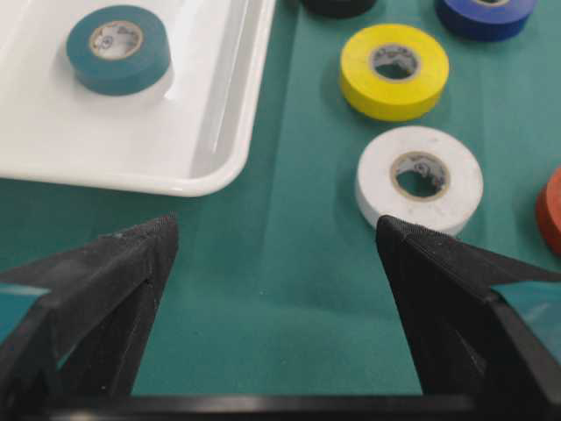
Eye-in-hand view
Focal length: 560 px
(1) The yellow tape roll less wide than 6 in?
A. No
B. Yes
Solution: B.
(2) Can you tell how far the orange tape located at (x=544, y=210) is from the camera?
A. 6.8 in
B. 13.4 in
C. 26.4 in
Solution: B.
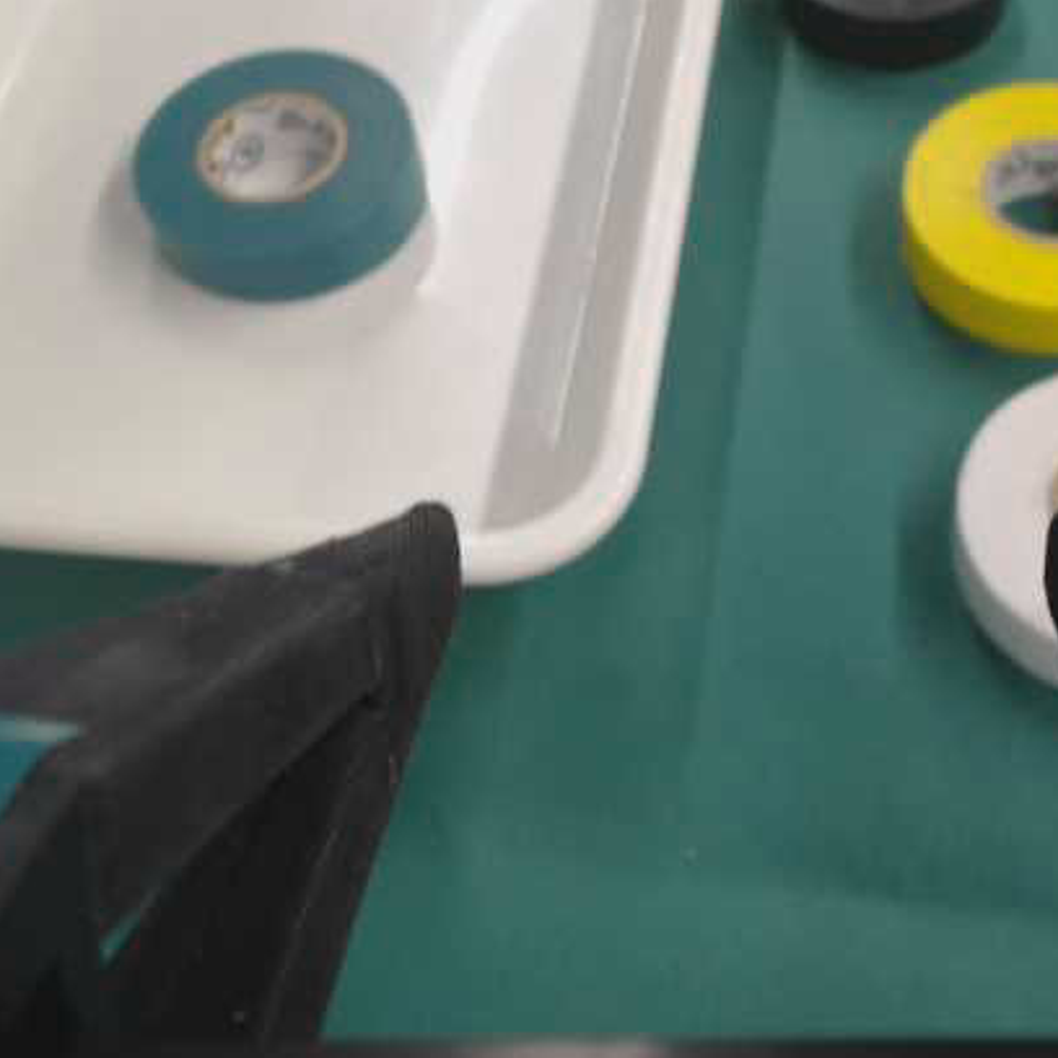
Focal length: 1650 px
(3) The teal tape located at (x=281, y=188) less wide than 4 in?
A. No
B. Yes
Solution: B.
(4) Can you tell how far the teal tape located at (x=281, y=188) is from the camera?
A. 16.7 in
B. 10.2 in
C. 6.2 in
D. 3.8 in
Solution: A.
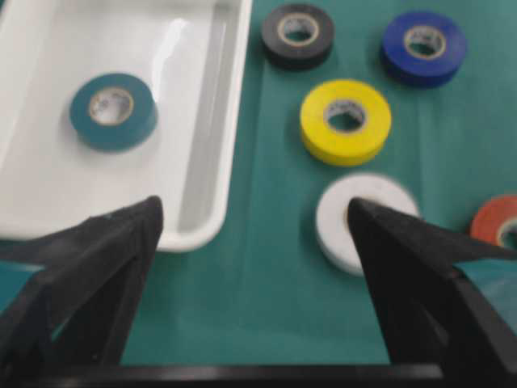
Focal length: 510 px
(5) Can you tell how far the yellow tape roll is from the camera?
A. 34.1 in
B. 16.4 in
C. 70.9 in
Solution: B.
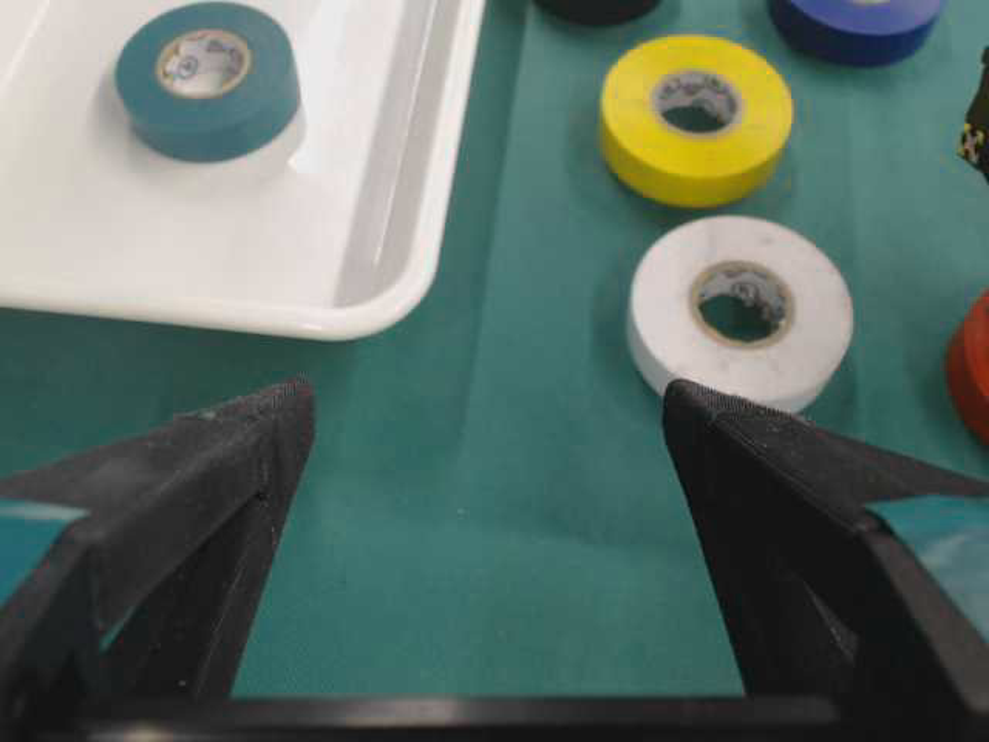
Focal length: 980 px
(6) Can you tell how far the white tape located at (x=753, y=262) is from the camera?
A. 6.7 in
B. 9.6 in
C. 13.9 in
Solution: C.
